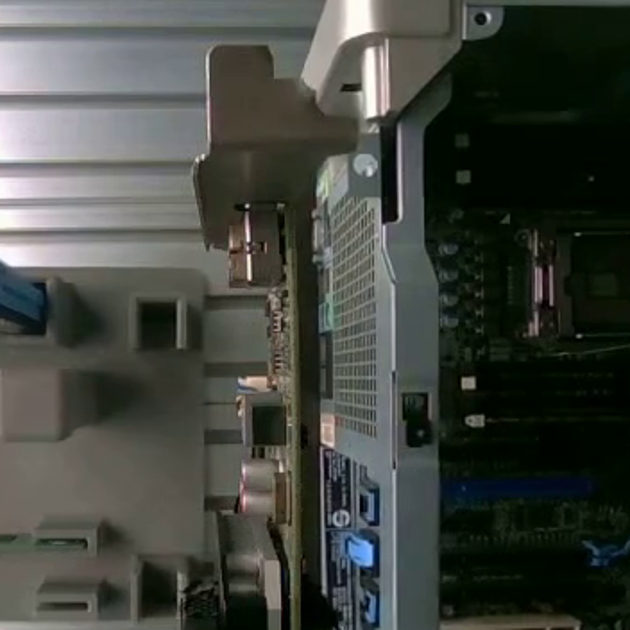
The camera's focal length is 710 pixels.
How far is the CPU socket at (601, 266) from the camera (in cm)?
40.9
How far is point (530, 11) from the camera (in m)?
0.256
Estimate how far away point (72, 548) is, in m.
0.392
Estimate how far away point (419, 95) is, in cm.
25.8
